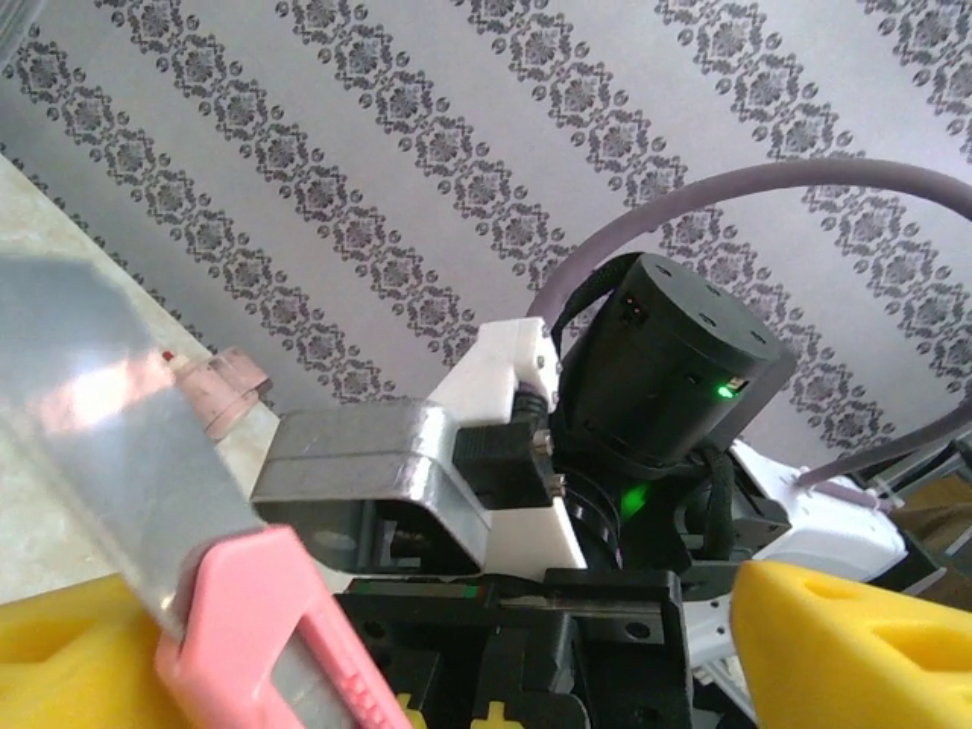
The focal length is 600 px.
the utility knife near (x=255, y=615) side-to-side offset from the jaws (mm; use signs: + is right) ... -26
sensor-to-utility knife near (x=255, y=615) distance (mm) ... 69
